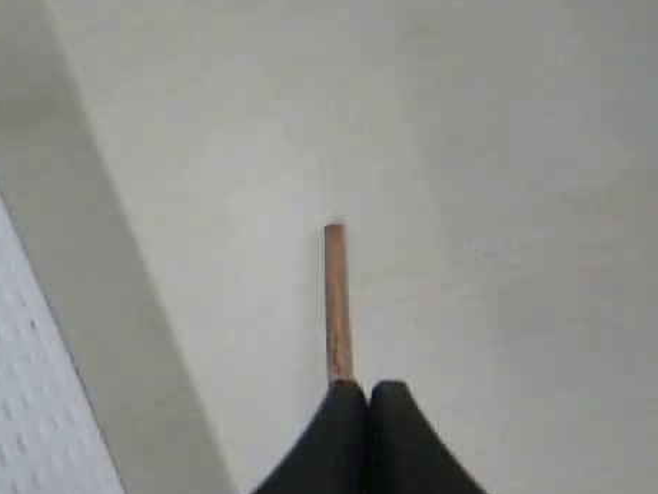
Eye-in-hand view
**Question:** How far apart are the spot at x=190, y=128 and the spot at x=37, y=169 in real space, point to point?
1. 8.1 cm 2. 12.6 cm 3. 5.2 cm
**Answer:** 3

**Question:** Let me know the depth of the spot at x=153, y=388.
1. 21.8 cm 2. 6.4 cm 3. 11.8 cm
**Answer:** 1

**Question:** how about the spot at x=198, y=132, is it farther than 39 cm from the camera
1. Yes 2. No
**Answer:** 2

**Question:** Depth to the spot at x=132, y=437, please.
1. 40.0 cm 2. 22.1 cm 3. 12.3 cm
**Answer:** 2

**Question:** How far into the scene is the spot at x=37, y=169, counting from the camera?
1. 45.7 cm 2. 21.9 cm
**Answer:** 2

**Question:** Determine whether the spot at x=190, y=128 is located at a distance greater than 40 cm from the camera.
1. No 2. Yes
**Answer:** 1

**Question:** What distance is the spot at x=345, y=274 from the camera at?
1. 11.6 cm 2. 4.0 cm 3. 6.8 cm 4. 19.8 cm
**Answer:** 4

**Question:** Estimate, in the real 3D scene, the distance from the spot at x=153, y=388 to the spot at x=198, y=132.
1. 3.8 cm 2. 1.8 cm 3. 7.9 cm
**Answer:** 3

